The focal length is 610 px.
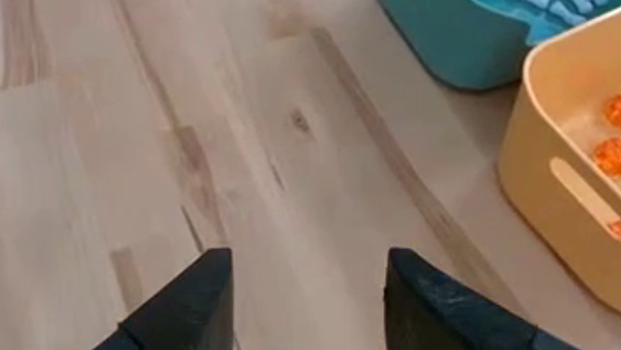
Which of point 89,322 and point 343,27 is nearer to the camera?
point 89,322

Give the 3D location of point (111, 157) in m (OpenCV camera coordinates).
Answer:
(-0.113, -0.010, 0.341)

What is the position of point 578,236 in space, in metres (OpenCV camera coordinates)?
(0.128, 0.029, 0.304)

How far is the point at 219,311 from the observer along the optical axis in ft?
0.270

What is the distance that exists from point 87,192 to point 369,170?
15.8 cm

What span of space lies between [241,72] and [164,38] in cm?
5.8

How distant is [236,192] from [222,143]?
0.034 meters

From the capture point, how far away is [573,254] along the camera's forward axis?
12.46 inches

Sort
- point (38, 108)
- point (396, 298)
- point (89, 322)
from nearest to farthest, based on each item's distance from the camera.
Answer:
point (396, 298), point (89, 322), point (38, 108)

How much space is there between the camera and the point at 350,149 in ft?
1.183

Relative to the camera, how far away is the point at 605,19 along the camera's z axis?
0.323 meters

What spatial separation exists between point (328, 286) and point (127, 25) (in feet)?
0.719

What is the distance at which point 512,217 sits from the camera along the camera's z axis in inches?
13.65

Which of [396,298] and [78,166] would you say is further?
[78,166]

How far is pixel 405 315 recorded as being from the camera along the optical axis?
94 mm

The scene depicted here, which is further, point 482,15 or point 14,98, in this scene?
point 14,98

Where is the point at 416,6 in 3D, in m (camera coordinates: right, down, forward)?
(0.063, -0.101, 0.374)

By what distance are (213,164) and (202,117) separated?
0.035 meters

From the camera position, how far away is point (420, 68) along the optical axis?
0.400 metres

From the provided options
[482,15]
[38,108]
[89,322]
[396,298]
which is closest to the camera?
[396,298]

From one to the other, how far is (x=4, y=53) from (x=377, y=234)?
25.6 cm

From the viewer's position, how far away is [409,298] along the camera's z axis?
91 millimetres

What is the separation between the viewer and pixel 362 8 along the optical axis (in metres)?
0.426
